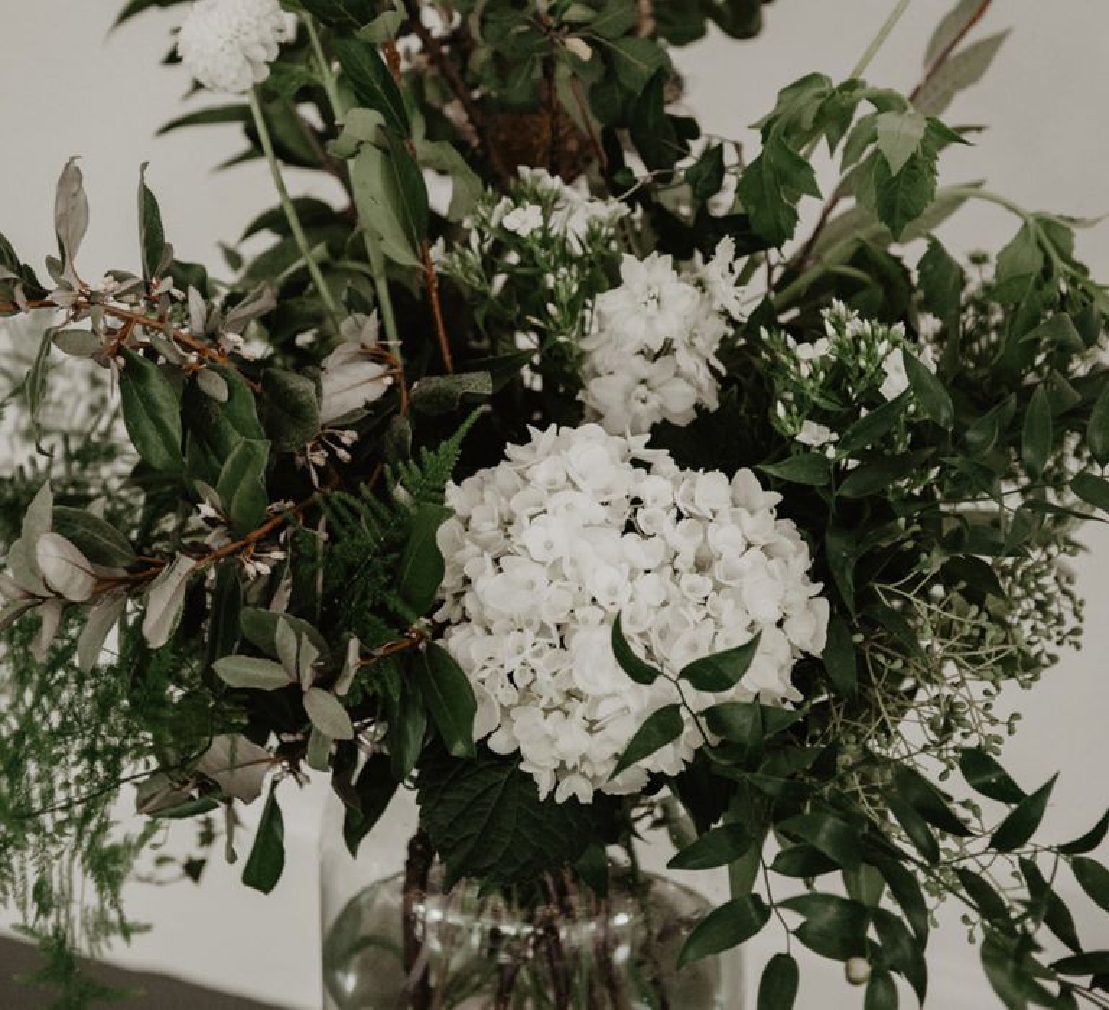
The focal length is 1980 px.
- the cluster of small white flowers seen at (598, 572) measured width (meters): 0.14
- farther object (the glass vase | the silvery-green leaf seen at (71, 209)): glass vase
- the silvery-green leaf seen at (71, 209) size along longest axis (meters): 0.04
